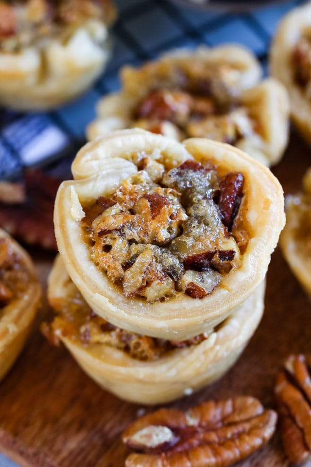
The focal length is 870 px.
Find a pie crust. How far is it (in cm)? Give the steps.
Location: (181, 308)
Edges: (56, 206), (268, 257)
Apparent size = sqrt((268 - 56)^2 + (257 - 206)^2) = 218 px
True size: about 4.8 cm
Depth = focal length * true size / apparent size = 870 * 4.8 / 218 = 19.2 cm
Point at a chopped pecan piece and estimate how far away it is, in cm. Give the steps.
Location: (230, 196)
Edges: (228, 228), (233, 171)
Apparent size = sqrt((233 - 228)^2 + (228 - 171)^2) = 57 px
True size: about 1.3 cm
Depth = focal length * true size / apparent size = 870 * 1.3 / 57 = 19.8 cm
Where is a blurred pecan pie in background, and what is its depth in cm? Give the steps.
Location: (201, 101)
Edges: (105, 96), (287, 109)
Apparent size = sqrt((287 - 105)^2 + (109 - 96)^2) = 182 px
True size: about 6.1 cm
Depth = focal length * true size / apparent size = 870 * 6.1 / 182 = 29.2 cm
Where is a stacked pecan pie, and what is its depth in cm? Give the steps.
Location: (162, 261)
Edges: (129, 400), (191, 139)
Apparent size = sqrt((191 - 129)^2 + (400 - 139)^2) = 268 px
True size: about 6.0 cm
Depth = focal length * true size / apparent size = 870 * 6.0 / 268 = 19.5 cm
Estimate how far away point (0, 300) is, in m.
0.228
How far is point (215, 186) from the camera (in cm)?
19.9
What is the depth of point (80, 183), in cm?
19.6
